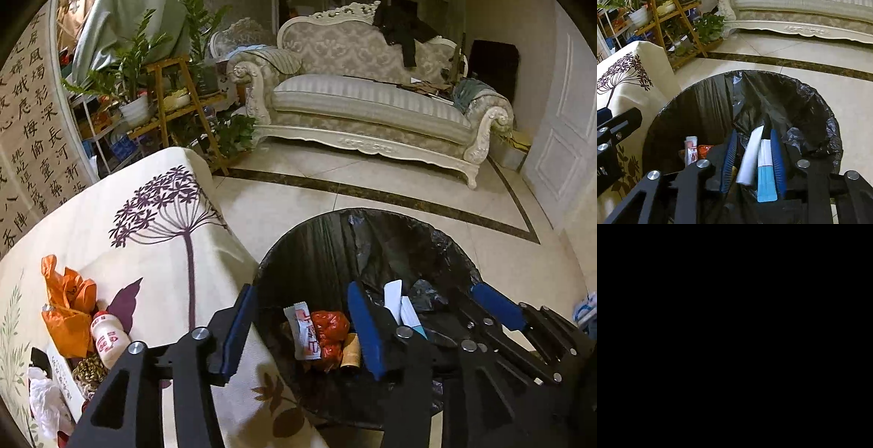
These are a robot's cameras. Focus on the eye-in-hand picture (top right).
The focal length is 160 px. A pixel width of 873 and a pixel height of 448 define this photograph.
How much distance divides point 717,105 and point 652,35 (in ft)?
4.636

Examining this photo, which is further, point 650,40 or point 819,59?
point 650,40

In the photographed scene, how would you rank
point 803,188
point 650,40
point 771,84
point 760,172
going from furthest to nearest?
point 650,40 > point 771,84 > point 760,172 > point 803,188

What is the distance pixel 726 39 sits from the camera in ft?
4.867

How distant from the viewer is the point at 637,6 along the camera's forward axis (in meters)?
0.875

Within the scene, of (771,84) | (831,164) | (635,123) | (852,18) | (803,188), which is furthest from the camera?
(852,18)

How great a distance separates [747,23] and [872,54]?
117.9 cm

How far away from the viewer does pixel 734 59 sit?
4.143 ft

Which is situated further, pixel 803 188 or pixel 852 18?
pixel 852 18

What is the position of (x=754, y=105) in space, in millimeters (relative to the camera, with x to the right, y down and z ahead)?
(33, -12, 283)

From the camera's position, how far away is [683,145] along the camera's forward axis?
0.289 m

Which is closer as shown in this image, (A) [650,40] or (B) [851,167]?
(B) [851,167]

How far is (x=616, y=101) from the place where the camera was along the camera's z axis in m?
0.182

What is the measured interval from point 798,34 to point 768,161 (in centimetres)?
151.2

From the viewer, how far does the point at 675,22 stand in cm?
111.1

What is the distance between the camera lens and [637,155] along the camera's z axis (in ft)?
0.615

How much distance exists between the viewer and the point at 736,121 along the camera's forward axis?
280mm

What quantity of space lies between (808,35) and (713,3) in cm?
172.5

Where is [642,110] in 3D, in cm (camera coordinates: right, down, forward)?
(-14.3, 0.2, 22.6)

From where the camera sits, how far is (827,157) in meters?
0.165

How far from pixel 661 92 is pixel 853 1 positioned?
4.307 feet

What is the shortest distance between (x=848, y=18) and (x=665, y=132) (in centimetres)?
136.7

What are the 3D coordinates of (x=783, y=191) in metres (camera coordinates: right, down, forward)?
(0.021, 0.037, 0.067)
